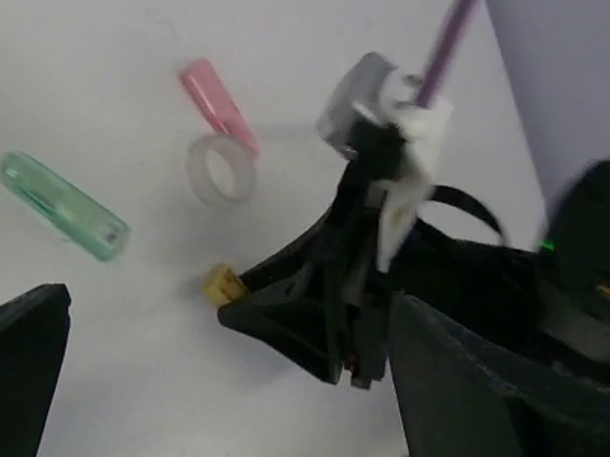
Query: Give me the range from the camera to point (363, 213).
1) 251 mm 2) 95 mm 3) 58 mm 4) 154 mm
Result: 1
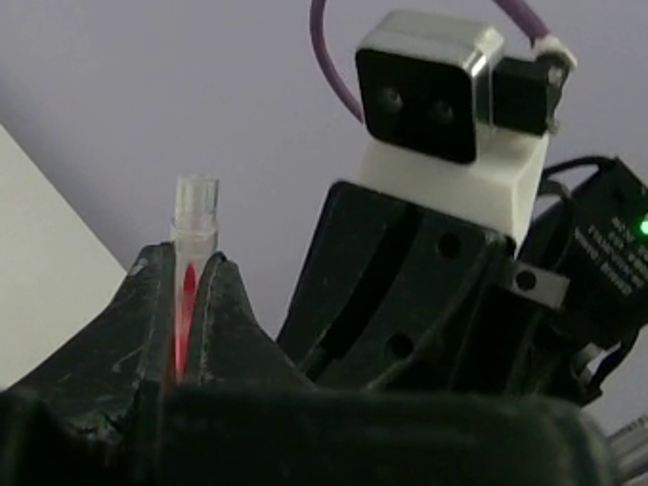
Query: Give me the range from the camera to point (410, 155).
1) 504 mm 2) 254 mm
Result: 2
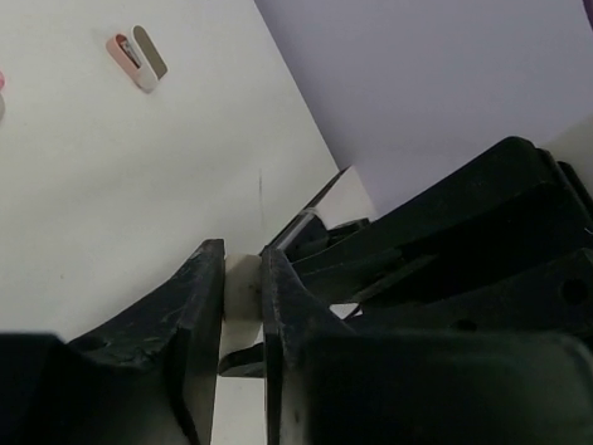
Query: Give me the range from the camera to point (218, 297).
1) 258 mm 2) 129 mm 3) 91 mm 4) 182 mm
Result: 2
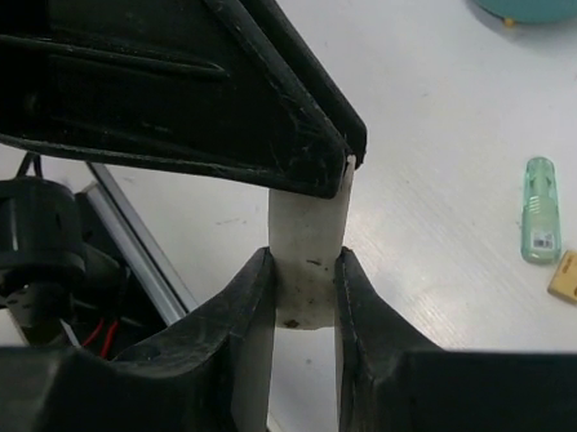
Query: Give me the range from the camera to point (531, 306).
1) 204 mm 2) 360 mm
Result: 2
